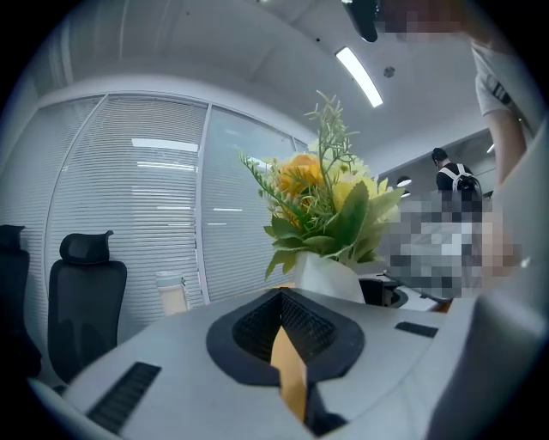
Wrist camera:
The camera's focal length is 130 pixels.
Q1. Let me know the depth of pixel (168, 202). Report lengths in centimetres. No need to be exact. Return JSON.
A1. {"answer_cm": 61}

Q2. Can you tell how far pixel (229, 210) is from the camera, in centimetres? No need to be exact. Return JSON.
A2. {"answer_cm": 83}

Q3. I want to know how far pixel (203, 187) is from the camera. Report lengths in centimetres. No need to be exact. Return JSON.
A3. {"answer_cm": 75}

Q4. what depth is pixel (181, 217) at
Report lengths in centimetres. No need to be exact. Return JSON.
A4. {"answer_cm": 64}

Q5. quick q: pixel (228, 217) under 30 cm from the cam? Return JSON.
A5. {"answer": false}

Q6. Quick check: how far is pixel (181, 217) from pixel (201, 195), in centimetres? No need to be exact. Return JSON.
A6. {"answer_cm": 18}

